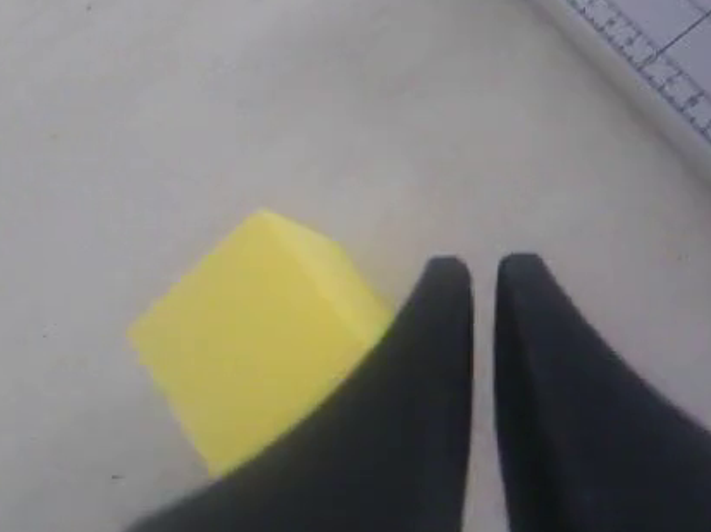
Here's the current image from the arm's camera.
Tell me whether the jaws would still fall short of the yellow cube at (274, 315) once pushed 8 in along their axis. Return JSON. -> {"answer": false}
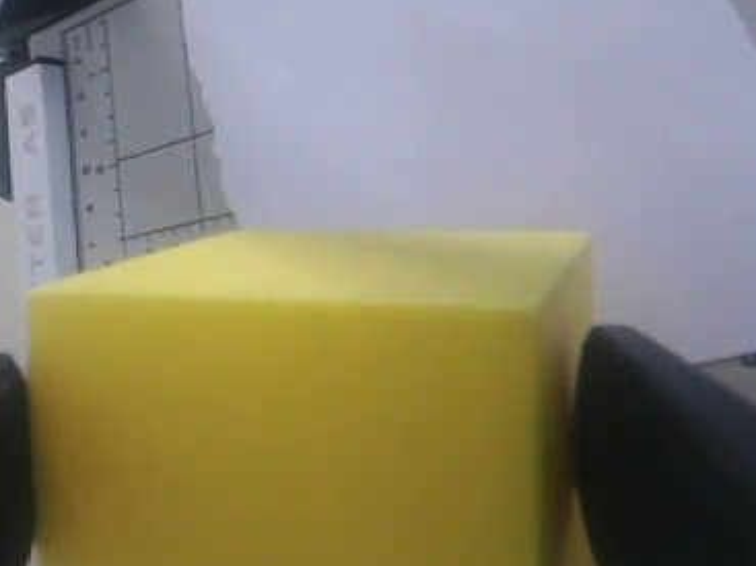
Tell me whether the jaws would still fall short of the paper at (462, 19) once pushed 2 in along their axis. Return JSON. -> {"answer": true}
